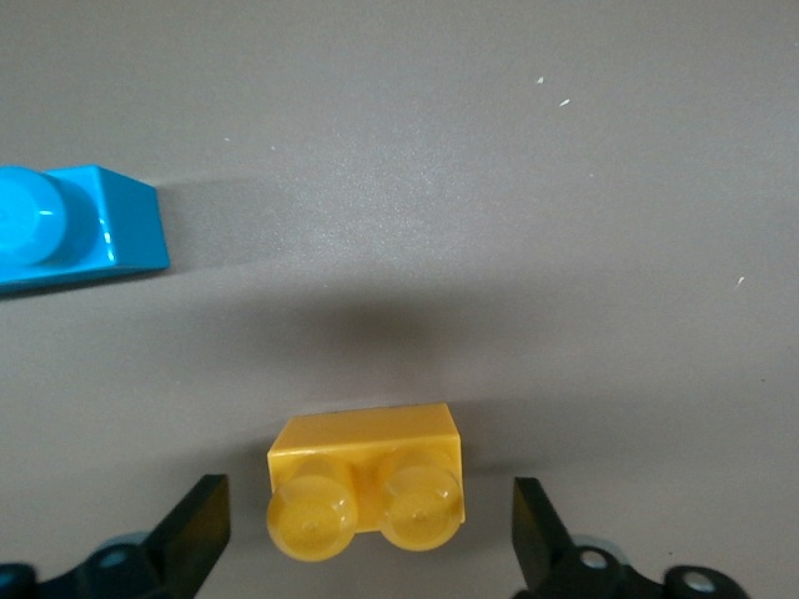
[request] Which half of the frame is the better place to drop a tool that must not touch the blue brick seen at (79, 224), left or right?
[reply] Right
[request] A curtain drawn sideways across the camera's view hides the blue brick seen at (79, 224) sooner than the yellow block seen at (358, 471). Was it drawn from the left or right?
[reply] Left
